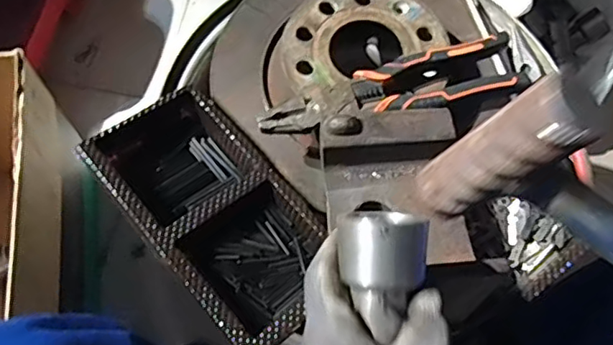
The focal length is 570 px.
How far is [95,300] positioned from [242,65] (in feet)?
1.314

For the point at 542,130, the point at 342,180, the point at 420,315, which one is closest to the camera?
the point at 542,130

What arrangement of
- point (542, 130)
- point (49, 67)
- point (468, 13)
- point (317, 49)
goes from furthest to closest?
point (49, 67) → point (468, 13) → point (317, 49) → point (542, 130)

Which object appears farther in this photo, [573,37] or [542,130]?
[573,37]

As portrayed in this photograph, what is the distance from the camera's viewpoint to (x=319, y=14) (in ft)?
1.661

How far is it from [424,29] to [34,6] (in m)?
0.696

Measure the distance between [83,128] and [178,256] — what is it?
1.721 feet

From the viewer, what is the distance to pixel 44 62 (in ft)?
2.904

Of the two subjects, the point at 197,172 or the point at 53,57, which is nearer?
the point at 197,172

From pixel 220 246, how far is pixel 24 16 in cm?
67.2

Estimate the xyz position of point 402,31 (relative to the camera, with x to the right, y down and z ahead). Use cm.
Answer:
(8.4, -12.4, 50.5)

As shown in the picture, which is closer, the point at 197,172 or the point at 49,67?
the point at 197,172

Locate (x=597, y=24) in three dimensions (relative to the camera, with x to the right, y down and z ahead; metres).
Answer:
(0.458, -0.233, 0.909)

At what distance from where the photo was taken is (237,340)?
1.316 feet

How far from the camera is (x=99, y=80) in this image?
2.949 ft

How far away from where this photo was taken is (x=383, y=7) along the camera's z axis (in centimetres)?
51.5

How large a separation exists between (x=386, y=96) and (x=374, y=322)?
0.220 meters

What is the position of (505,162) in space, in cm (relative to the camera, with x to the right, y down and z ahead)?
(6.7, -0.3, 19.2)

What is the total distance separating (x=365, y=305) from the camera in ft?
0.983

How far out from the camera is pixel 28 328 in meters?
0.317

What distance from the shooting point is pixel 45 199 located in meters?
0.599

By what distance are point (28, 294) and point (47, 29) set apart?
1.670 ft

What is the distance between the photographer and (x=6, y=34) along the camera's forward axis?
0.892 metres
